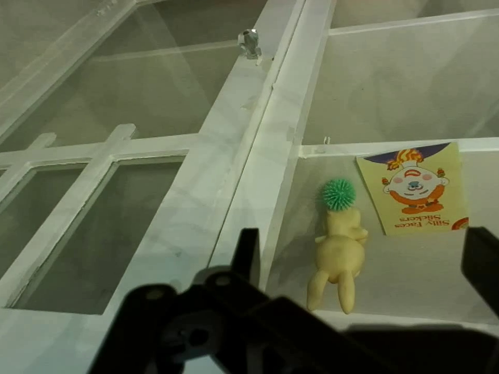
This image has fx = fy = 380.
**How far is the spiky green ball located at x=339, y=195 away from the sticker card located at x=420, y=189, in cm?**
About 9 cm.

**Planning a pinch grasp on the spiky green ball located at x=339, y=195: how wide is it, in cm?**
About 4 cm.

